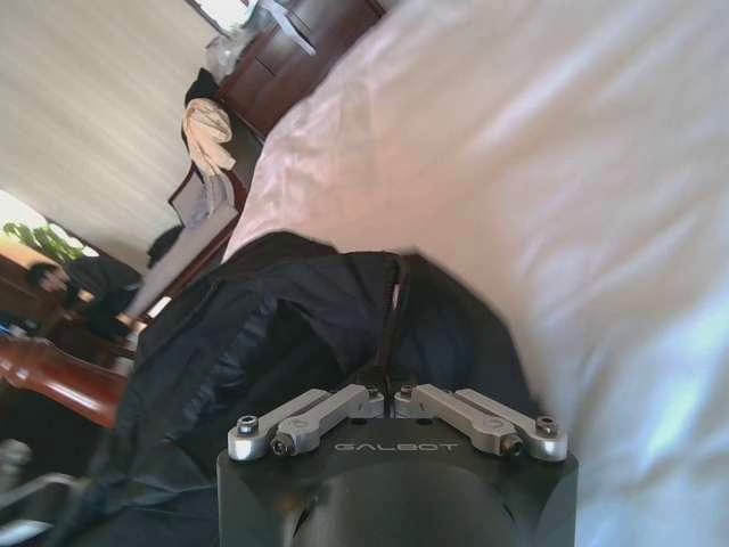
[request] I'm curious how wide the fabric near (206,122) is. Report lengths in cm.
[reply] 30.9 centimeters
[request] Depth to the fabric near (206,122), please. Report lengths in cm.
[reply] 282.7 centimeters
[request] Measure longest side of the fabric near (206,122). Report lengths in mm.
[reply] 484 millimeters
